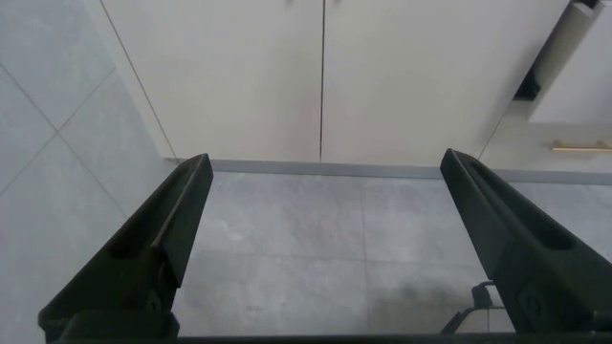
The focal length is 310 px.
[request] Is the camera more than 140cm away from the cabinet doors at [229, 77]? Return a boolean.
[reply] False
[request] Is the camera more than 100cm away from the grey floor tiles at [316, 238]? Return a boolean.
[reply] False
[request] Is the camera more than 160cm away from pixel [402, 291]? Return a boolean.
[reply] False
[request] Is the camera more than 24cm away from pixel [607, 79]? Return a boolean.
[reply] True
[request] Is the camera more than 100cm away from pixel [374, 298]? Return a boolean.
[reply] False
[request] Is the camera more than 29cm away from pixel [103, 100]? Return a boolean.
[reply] True
